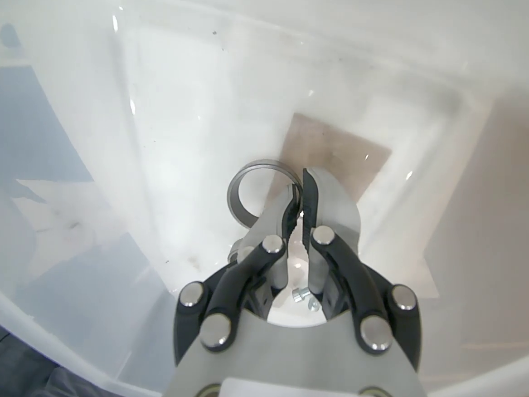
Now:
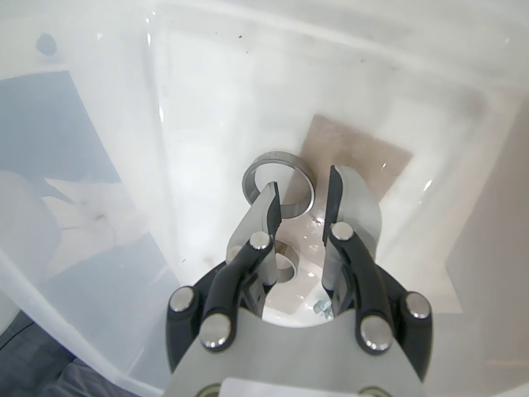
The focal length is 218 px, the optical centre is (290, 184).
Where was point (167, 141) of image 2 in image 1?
[143, 142]
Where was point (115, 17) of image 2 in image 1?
[80, 12]
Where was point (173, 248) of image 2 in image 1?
[156, 250]
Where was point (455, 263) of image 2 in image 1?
[432, 253]
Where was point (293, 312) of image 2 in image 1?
[280, 305]
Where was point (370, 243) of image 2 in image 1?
[352, 242]
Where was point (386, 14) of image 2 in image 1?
[364, 11]
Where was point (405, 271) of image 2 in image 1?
[386, 261]
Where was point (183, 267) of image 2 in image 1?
[167, 267]
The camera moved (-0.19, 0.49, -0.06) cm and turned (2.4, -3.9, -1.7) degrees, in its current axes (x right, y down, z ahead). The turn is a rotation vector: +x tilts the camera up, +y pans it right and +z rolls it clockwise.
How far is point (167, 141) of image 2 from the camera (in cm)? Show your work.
Same point in image 1: (143, 142)
Lens distortion: too large to triangulate
Depth ≈ 14.5 cm
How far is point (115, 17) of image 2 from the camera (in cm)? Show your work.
Same point in image 1: (80, 12)
Lens distortion: too large to triangulate
Depth ≈ 10.6 cm
